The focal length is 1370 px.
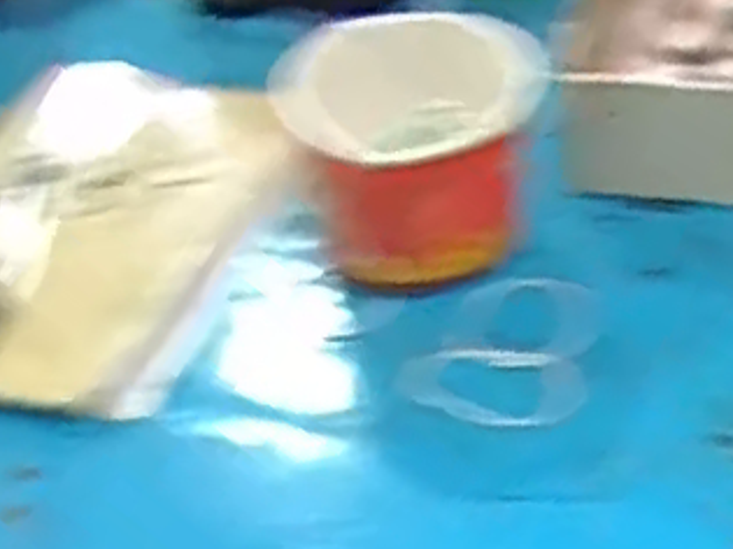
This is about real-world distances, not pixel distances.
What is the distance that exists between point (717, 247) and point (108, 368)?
0.267 m

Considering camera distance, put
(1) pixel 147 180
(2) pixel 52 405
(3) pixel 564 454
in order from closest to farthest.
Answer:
1. (3) pixel 564 454
2. (2) pixel 52 405
3. (1) pixel 147 180

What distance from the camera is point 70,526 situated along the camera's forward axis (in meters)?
0.530

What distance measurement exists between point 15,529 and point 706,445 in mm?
266

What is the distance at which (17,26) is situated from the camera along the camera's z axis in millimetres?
865

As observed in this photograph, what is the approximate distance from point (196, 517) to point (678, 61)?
32.7cm

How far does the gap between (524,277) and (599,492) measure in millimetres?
117

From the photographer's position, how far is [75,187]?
69.0 centimetres

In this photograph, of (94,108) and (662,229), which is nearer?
(662,229)

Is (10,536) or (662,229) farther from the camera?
(662,229)

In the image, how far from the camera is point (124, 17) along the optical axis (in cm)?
86.4

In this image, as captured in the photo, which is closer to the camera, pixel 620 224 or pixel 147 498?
pixel 147 498

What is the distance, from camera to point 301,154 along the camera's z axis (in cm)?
59.7

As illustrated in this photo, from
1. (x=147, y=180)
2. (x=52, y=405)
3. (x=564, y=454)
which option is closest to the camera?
(x=564, y=454)

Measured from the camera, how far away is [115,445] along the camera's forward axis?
1.818 ft

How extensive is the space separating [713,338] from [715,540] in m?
0.101

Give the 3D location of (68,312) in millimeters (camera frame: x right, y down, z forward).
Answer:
(-132, 17, 615)

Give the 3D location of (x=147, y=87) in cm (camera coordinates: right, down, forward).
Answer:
(-11.9, -10.2, 75.4)

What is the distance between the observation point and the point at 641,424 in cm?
52.4

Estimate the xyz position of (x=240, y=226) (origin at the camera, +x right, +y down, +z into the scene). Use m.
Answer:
(-0.060, -0.023, 0.657)

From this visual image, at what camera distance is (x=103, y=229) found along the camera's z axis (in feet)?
2.175

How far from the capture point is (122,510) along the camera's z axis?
530 millimetres

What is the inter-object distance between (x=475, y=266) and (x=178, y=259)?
143 mm
